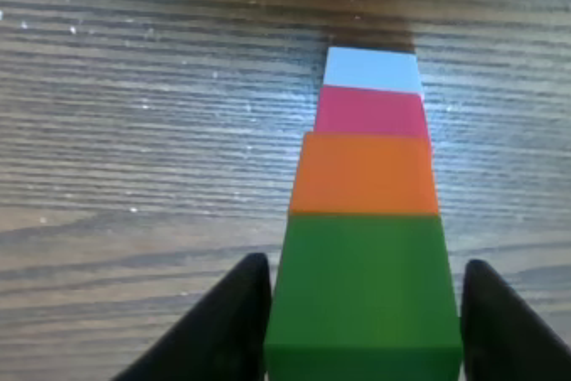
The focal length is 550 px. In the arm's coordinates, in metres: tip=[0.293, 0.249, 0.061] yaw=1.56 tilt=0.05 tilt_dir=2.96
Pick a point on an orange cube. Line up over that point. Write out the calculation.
Orange cube: pixel (364, 176)
Spot straight below the gripper: (363, 283)
Gap right in the image ≈ 0.000 m
Gap up in the image ≈ 0.017 m
Image right, in the arm's axes = (cos(yaw), sin(yaw)) = (cos(1.56), sin(1.56)) = (0.011, 1.000)
Image up, in the arm's axes = (-sin(yaw), cos(yaw)) = (-1.000, 0.011)
Move = gap right × image right + gap up × image up = 0.000 × (0.011, 1.000) + 0.017 × (-1.000, 0.011) = (-0.017, 0.000) m
Target = tip + move = (0.293, 0.249) + (-0.017, 0.000) = (0.276, 0.249) m
Distance to move = √((-0.017)² + 0.000²) = 0.017 m
Lined up before moving (within 0.02 m)? 0.017 < 0.02, so yes
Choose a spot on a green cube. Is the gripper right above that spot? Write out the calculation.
Green cube: pixel (364, 277)
Spot straight below the gripper: (363, 283)
Gap right in the image ≈ 0.000 m
Gap up in the image ≈ 0.014 m
Image right, in the arm's axes = (cos(yaw), sin(yaw)) = (cos(1.56), sin(1.56)) = (0.011, 1.000)
Image up, in the arm's axes = (-sin(yaw), cos(yaw)) = (-1.000, 0.011)
Move = gap right × image right + gap up × image up = 0.000 × (0.011, 1.000) + 0.014 × (-1.000, 0.011) = (-0.014, 0.000) m
Target = tip + move = (0.293, 0.249) + (-0.014, 0.000) = (0.279, 0.249) m
Distance to move = √((-0.014)² + 0.000²) = 0.014 m
Lined up (within 0.02 m)? 0.014 < 0.02, so yes
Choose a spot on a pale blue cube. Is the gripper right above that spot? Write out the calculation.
Pale blue cube: pixel (373, 71)
Spot straight below the gripper: (363, 283)
Gap right in the image ≈ 0.002 m
Gap up in the image ≈ 0.017 m
Image right, in the arm's axes = (cos(yaw), sin(yaw)) = (cos(1.56), sin(1.56)) = (0.011, 1.000)
Image up, in the arm's axes = (-sin(yaw), cos(yaw)) = (-1.000, 0.011)
Move = gap right × image right + gap up × image up = 0.002 × (0.011, 1.000) + 0.017 × (-1.000, 0.011) = (-0.017, 0.002) m
Target = tip + move = (0.293, 0.249) + (-0.017, 0.002) = (0.276, 0.251) m
Distance to move = √((-0.017)² + 0.002²) = 0.017 m
Lined up (within 0.02 m)? 0.017 < 0.02, so yes
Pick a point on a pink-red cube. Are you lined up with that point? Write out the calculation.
Pink-red cube: pixel (373, 115)
Spot straight below the gripper: (363, 283)
Gap right in the image ≈ 0.001 m
Gap up in the image ≈ 0.018 m
Image right, in the arm's axes = (cos(yaw), sin(yaw)) = (cos(1.56), sin(1.56)) = (0.011, 1.000)
Image up, in the arm's axes = (-sin(yaw), cos(yaw)) = (-1.000, 0.011)
Move = gap right × image right + gap up × image up = 0.001 × (0.011, 1.000) + 0.018 × (-1.000, 0.011) = (-0.018, 0.001) m
Target = tip + move = (0.293, 0.249) + (-0.018, 0.001) = (0.275, 0.250) m
Distance to move = √((-0.018)² + 0.001²) = 0.018 m
Lined up (within 0.02 m)? 0.018 < 0.02, so yes
